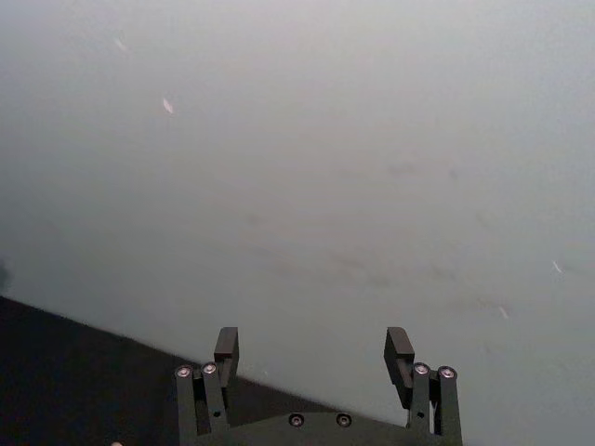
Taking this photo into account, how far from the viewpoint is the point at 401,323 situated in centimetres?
39.1

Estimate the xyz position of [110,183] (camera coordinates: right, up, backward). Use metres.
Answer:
(-0.280, 0.060, -0.552)

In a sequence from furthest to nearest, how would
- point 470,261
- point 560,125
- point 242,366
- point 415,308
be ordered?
point 242,366
point 415,308
point 470,261
point 560,125

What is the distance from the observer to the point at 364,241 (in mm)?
393

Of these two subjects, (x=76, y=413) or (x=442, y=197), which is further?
(x=76, y=413)

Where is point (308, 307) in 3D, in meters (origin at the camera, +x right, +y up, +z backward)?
(0.015, -0.100, -0.439)

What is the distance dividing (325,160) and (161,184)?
24.6 cm

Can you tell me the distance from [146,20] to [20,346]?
51.6 centimetres

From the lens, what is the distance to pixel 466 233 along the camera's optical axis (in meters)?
0.35

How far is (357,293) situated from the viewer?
40.8cm

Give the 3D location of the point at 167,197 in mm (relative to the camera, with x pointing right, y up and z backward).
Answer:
(-176, 36, -506)

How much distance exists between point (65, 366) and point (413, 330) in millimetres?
471

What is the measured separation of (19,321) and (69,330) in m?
0.11

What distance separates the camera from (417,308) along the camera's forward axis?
0.38 meters

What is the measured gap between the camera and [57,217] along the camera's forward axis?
62.5cm

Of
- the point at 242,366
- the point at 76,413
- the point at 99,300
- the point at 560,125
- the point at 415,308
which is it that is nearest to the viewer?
the point at 560,125

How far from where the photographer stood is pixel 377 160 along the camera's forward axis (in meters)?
0.37

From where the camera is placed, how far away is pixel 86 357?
531mm

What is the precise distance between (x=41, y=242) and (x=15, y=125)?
207 millimetres

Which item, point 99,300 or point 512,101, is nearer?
point 512,101

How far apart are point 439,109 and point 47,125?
596mm

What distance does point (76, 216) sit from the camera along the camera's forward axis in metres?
0.60

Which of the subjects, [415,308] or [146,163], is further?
[146,163]
